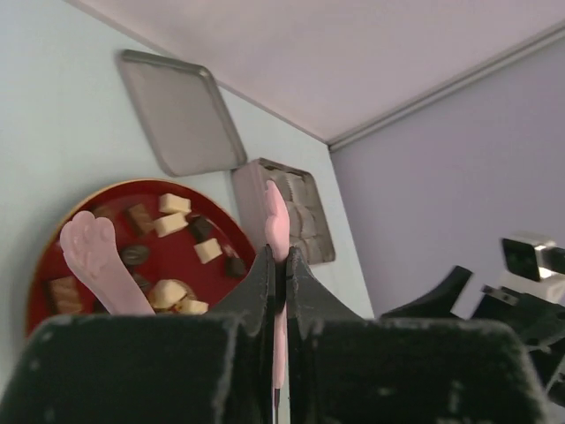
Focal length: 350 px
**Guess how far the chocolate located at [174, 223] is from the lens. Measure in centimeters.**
41.3 centimeters

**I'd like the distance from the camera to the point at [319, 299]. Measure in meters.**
0.089 meters

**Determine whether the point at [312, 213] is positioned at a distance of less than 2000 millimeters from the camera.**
Yes

